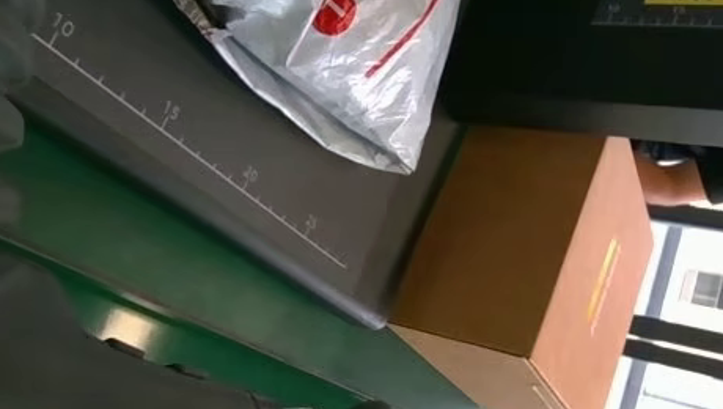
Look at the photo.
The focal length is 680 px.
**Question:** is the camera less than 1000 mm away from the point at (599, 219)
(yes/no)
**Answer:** yes

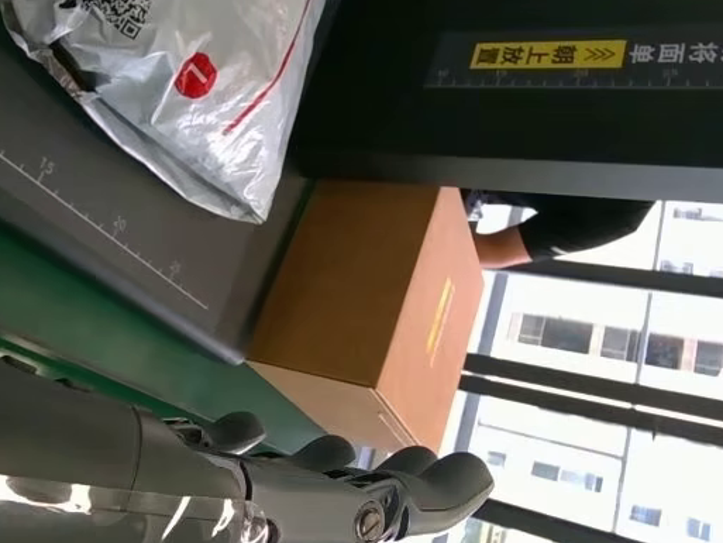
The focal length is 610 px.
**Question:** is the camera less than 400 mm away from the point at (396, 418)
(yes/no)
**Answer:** no

